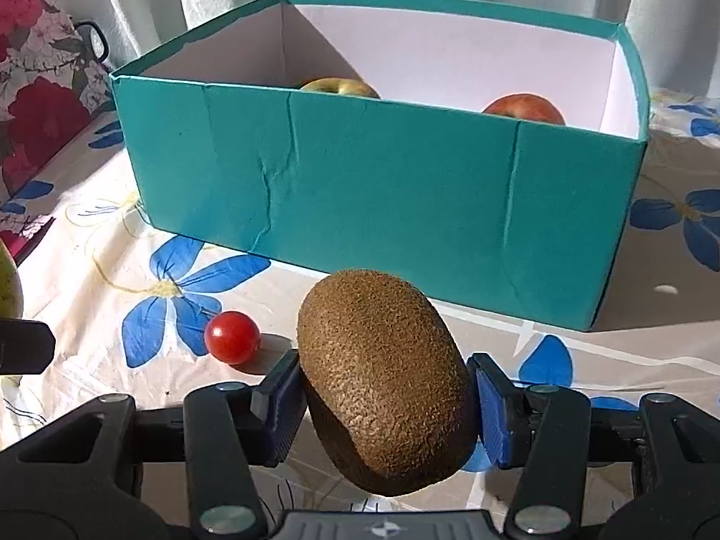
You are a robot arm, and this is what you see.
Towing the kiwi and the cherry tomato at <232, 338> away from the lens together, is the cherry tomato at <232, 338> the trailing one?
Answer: No
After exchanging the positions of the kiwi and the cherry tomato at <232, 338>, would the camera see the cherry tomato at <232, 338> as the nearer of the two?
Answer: Yes
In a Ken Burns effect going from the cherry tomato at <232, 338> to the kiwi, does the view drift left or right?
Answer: Right
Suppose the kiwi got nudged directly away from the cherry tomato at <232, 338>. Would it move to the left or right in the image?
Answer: Right
